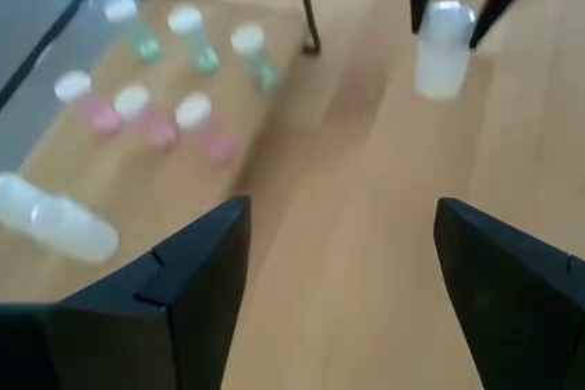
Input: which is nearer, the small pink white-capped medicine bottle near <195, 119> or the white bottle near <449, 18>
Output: the white bottle
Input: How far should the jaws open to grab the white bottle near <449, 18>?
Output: 33 millimeters
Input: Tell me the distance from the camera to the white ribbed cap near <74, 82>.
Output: 360 millimeters
